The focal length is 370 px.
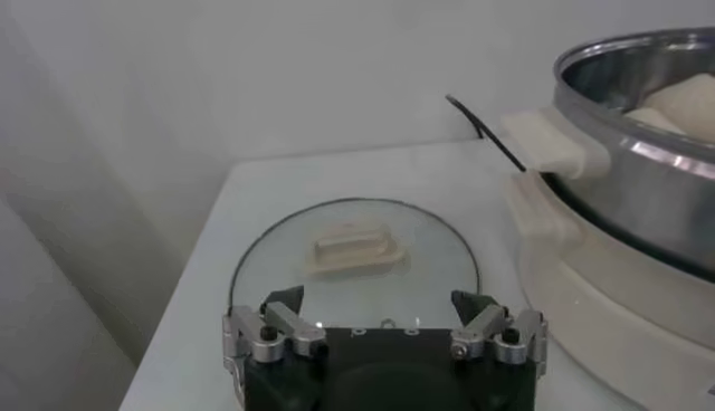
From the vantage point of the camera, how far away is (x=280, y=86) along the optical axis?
0.588 meters

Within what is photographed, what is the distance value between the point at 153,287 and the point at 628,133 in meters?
0.884

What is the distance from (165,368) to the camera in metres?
0.352

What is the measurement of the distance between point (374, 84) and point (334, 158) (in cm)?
13.9

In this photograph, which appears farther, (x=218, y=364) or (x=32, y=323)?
(x=32, y=323)

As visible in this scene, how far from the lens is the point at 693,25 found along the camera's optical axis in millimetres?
580

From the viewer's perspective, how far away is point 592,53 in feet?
1.096

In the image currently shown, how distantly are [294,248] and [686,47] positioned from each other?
0.451 m

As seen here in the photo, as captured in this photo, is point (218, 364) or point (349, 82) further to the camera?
point (349, 82)

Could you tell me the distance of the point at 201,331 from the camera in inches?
14.96

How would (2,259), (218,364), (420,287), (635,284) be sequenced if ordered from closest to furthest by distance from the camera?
1. (635,284)
2. (218,364)
3. (420,287)
4. (2,259)

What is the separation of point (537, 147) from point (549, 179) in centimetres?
5.6

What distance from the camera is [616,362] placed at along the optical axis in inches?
10.94

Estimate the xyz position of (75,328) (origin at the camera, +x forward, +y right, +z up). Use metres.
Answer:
(0.599, -0.468, -0.200)

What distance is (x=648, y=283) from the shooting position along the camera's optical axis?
235 millimetres

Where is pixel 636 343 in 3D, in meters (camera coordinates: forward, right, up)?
(0.260, 0.198, -0.097)

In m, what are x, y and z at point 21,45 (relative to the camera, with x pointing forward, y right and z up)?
(0.531, -0.491, 0.235)

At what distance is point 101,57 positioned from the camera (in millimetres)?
547

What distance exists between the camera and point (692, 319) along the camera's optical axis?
0.739 ft

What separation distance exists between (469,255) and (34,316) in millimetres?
628

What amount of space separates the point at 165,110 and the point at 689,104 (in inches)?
26.14

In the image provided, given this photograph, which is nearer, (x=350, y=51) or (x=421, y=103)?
(x=350, y=51)

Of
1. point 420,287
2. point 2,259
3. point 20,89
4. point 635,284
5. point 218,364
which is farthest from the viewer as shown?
point 20,89
